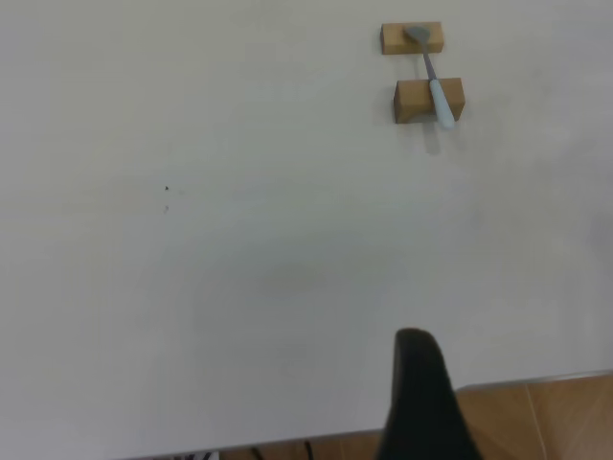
> What distance is the spot at x=415, y=137 from the camera at, in meters? Return JSON.
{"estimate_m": 0.570}
> what is distance of the spot at x=583, y=180 to the camera
Use meters. Return JSON.
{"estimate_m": 0.546}
> Please compute the straight-line distance between the spot at x=415, y=137 and the spot at x=436, y=234. Use meters. Return JSON.
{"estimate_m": 0.106}
> Please give distance of the spot at x=264, y=408 from the spot at x=272, y=138. Use meters. Return JSON.
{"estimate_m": 0.257}
> Camera-to-spot at x=264, y=408 range, in meters? Return JSON.
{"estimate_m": 0.458}
> From the camera, how far is the spot at x=495, y=244, in meters? Return JSON.
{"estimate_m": 0.517}
> What's the depth of the spot at x=272, y=138 in this frame, in meters? Return JSON.
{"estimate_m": 0.572}
